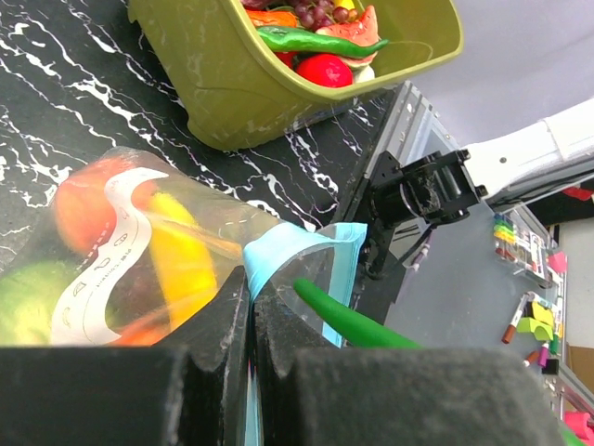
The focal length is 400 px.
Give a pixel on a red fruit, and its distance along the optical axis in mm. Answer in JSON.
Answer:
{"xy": [325, 70], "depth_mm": 481}

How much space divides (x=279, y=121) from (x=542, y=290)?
71.1 cm

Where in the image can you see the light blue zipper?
(288,249)

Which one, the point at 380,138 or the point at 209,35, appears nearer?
the point at 209,35

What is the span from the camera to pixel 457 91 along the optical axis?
2.432 feet

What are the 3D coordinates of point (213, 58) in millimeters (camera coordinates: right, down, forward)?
(-75, -147, 353)

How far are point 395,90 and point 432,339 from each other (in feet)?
1.405

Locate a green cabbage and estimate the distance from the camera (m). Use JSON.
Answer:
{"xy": [19, 314], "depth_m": 0.294}

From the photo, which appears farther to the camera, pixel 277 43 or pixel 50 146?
pixel 277 43

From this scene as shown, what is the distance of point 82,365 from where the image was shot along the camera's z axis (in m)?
0.032

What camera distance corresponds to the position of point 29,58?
355mm

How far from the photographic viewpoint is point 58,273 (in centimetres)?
32.0

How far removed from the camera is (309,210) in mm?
524

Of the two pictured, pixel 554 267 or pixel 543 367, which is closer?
pixel 543 367

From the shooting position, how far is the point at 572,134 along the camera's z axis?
0.434 m

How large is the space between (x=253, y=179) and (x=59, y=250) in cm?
23.0

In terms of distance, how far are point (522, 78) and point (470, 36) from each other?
0.367ft

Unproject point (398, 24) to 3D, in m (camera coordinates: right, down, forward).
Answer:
(0.148, -0.292, 0.608)

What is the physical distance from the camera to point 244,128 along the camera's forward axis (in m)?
0.404

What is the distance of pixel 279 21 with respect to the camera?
19.82 inches

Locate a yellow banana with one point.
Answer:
(181, 265)
